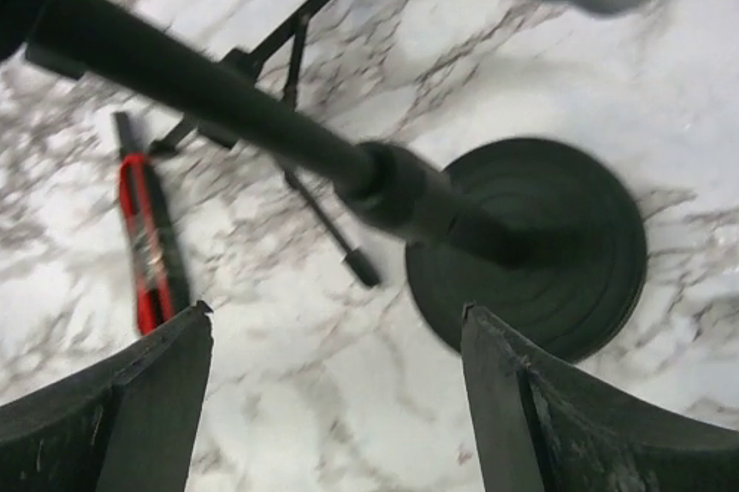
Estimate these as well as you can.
* **the red box cutter at (164,293) left-right relation to gripper:** Left
* **fingertips to the red box cutter at (164,293) along approach axis:** 13.0 cm
